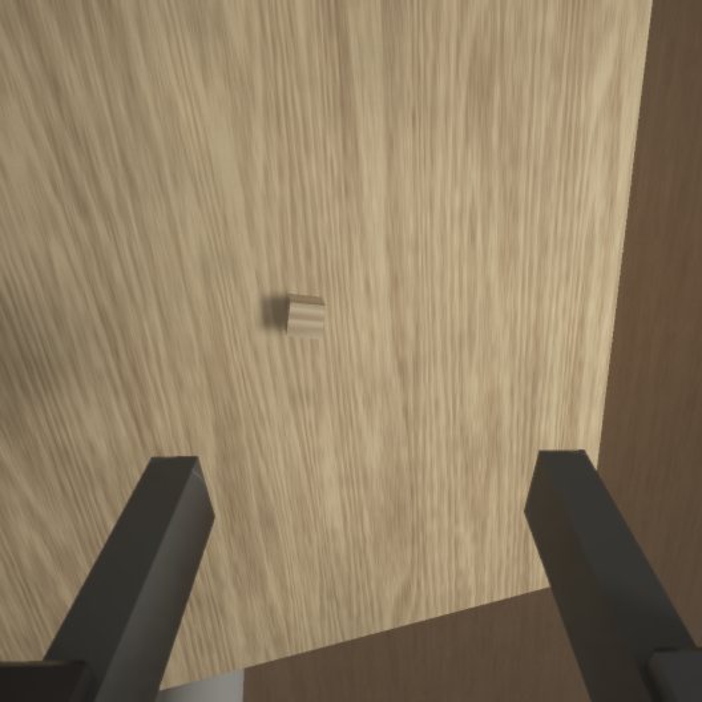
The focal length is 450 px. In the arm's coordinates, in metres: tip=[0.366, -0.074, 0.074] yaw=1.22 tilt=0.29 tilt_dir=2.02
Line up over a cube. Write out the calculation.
Cube: pixel (305, 317)
Spot straight below the gripper: (311, 310)
Gap right in the image: about -0.003 m
Gap up in the image: about -0.003 m
Image right, in the arm's axes = (cos(yaw), sin(yaw)) = (cos(1.22), sin(1.22)) = (0.344, 0.939)
Image up, in the arm's axes = (-sin(yaw), cos(yaw)) = (-0.939, 0.344)
Move = gap right * image right + gap up * image up = -0.003 * (0.344, 0.939) + (-0.003) * (-0.939, 0.344) = (0.002, -0.004) m
New position = tip + move = (0.366, -0.074) + (0.002, -0.004) = (0.368, -0.078) m
Length of the move = sqrt(0.002^2 + (-0.004)^2) = 0.004 m
Lined up already (within 0.02 m)? 0.004 < 0.02, so yes
